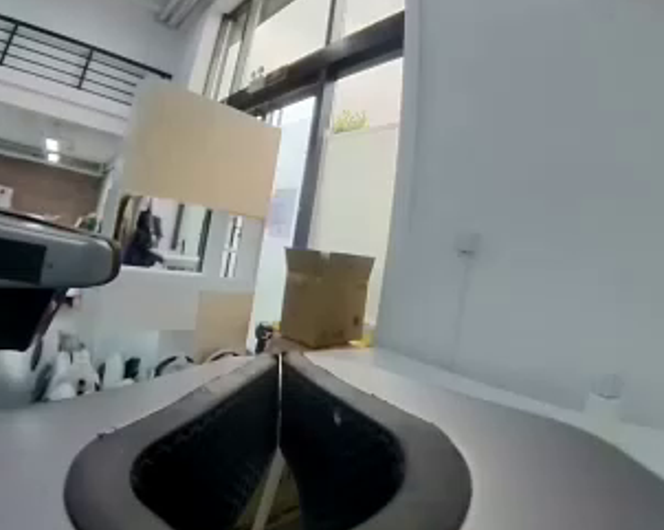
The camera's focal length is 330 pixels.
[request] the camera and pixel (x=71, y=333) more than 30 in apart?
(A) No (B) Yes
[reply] (B)
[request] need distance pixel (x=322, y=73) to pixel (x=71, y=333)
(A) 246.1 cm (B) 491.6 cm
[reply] (A)
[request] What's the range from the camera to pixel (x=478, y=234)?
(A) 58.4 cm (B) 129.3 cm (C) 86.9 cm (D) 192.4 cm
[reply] (B)
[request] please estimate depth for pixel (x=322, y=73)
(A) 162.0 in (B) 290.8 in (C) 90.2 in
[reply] (C)
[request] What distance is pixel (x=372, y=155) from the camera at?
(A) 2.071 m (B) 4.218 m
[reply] (A)
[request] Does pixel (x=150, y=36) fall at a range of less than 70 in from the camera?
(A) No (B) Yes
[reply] (A)
